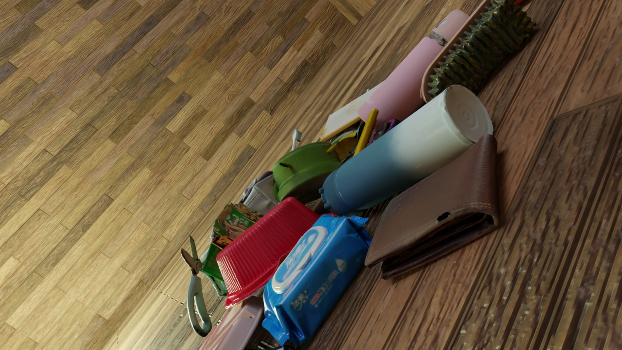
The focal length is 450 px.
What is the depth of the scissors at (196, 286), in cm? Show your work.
Edges: (191, 235), (202, 336)
True span across the view ~ 17.4 cm
Span in the image = sqrt((202 - 191)**2 + (336 - 235)**2) = 102 px
Distance = focal length * true span / span in the image = 450 * 17.4 / 102 = 76.8 cm
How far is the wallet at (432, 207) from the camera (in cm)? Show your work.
Edges: (365, 264), (496, 173)
True span across the view ~ 13.7 cm
Span in the image = sqrt((496 - 365)**2 + (264 - 173)**2) = 160 px
Distance = focal length * true span / span in the image = 450 * 13.7 / 160 = 38.5 cm
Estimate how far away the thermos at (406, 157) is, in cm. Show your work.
Edges: (325, 208), (482, 102)
True span across the view ~ 20.7 cm
Span in the image = sqrt((482 - 325)**2 + (208 - 102)**2) = 189 px
Distance = focal length * true span / span in the image = 450 * 20.7 / 189 = 49.3 cm
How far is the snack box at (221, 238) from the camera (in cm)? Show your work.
Edges: (244, 205), (202, 272)
True span across the view ~ 13.7 cm
Span in the image = sqrt((244 - 202)**2 + (272 - 205)**2) = 79 px
Distance = focal length * true span / span in the image = 450 * 13.7 / 79 = 78.0 cm
